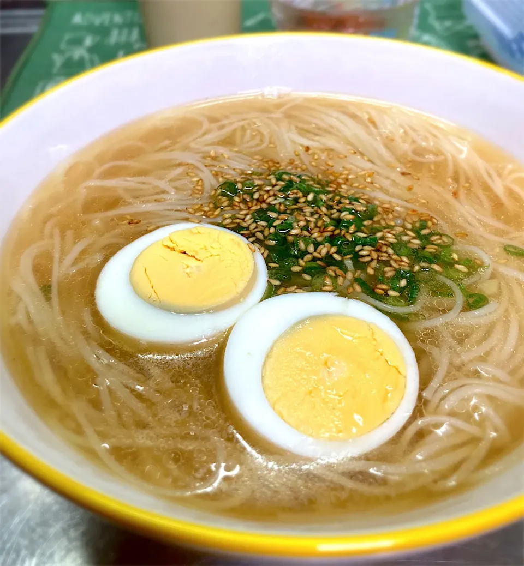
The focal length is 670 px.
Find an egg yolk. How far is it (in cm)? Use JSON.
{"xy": [333, 377], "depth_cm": 16.7}
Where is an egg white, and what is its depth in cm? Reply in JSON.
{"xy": [257, 348], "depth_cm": 17.4}
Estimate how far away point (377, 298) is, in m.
0.198
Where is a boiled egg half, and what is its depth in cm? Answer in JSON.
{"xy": [320, 374], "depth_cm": 16.7}
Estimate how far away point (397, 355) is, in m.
0.174
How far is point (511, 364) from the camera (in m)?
0.189
